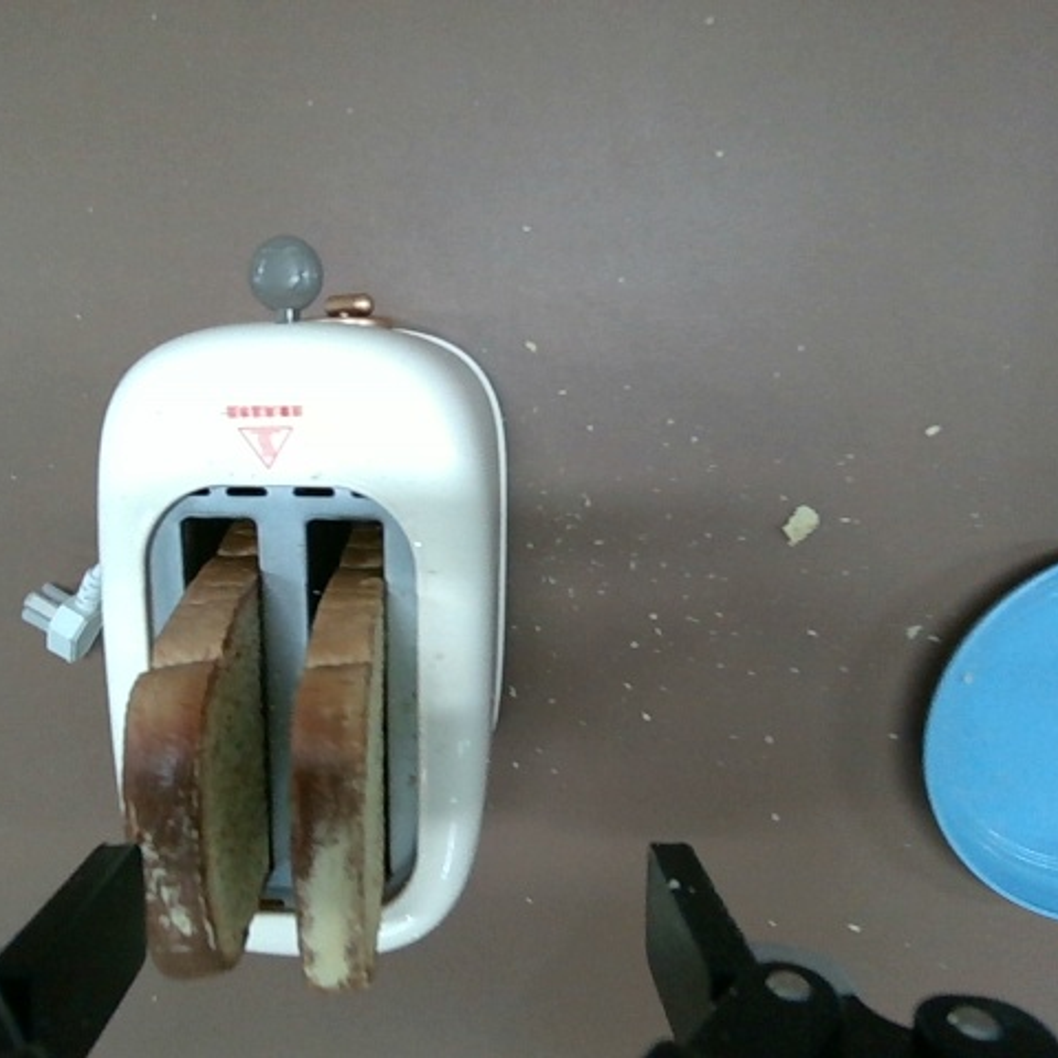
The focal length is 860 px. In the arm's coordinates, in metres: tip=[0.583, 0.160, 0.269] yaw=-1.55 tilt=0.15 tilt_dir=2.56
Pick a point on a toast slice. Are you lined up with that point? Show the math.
Toast slice: at (340, 770)
Spot straight below the gripper: (451, 652)
Error right in the image ~ -0.020 m
Error up in the image ~ -0.004 m
Image right, in the arm's axes = (cos(yaw), sin(yaw)) = (cos(-1.55), sin(-1.55)) = (0.021, -1.000)
Image up, in the arm's axes = (-sin(yaw), cos(yaw)) = (1.000, 0.021)
Move = error right * image right + error up * image up = -0.020 * (0.021, -1.000) + (-0.004) * (1.000, 0.021) = (-0.004, 0.020) m
New position = tip + move = (0.583, 0.160) + (-0.004, 0.020) = (0.579, 0.180) m
Distance to move = sqrt((-0.004)**2 + 0.020**2) = 0.02040 m
Lined up (within 0.02 m)? 0.02040 >= 0.02, so no
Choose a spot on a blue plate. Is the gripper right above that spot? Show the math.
Blue plate: at (1041, 715)
Spot straight below the gripper: (451, 652)
Error right in the image ~ 0.281 m
Error up in the image ~ -0.089 m
Image right, in the arm's axes = (cos(yaw), sin(yaw)) = (cos(-1.55), sin(-1.55)) = (0.021, -1.000)
Image up, in the arm's axes = (-sin(yaw), cos(yaw)) = (1.000, 0.021)
Move = error right * image right + error up * image up = 0.281 * (0.021, -1.000) + (-0.089) * (1.000, 0.021) = (-0.083, -0.283) m
New position = tip + move = (0.583, 0.160) + (-0.083, -0.283) = (0.500, -0.123) m
Distance to move = sqrt((-0.083)**2 + (-0.283)**2) = 0.295 m
Lined up (within 0.02 m)? 0.295 >= 0.02, so no
